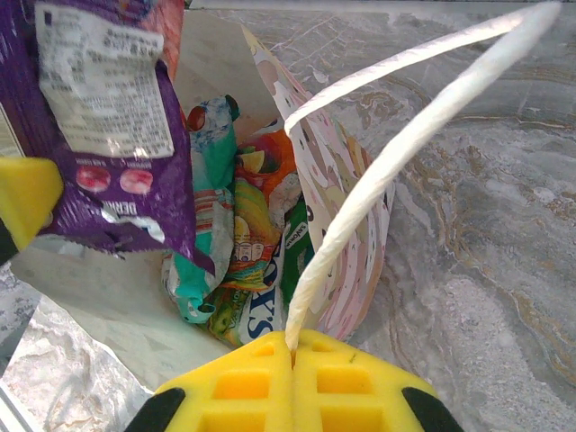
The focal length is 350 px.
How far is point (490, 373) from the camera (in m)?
0.299
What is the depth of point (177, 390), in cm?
6.3
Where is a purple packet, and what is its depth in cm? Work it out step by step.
Pixel: (104, 121)
Edge pixels: (17, 146), (184, 127)
Apparent span = sqrt((184 - 17)^2 + (146 - 127)^2) = 168 px
Physical span: about 6.8 cm
Distance = focal length * physical span / apparent span = 350 * 6.8 / 168 = 14.2 cm
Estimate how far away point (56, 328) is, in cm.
54.4
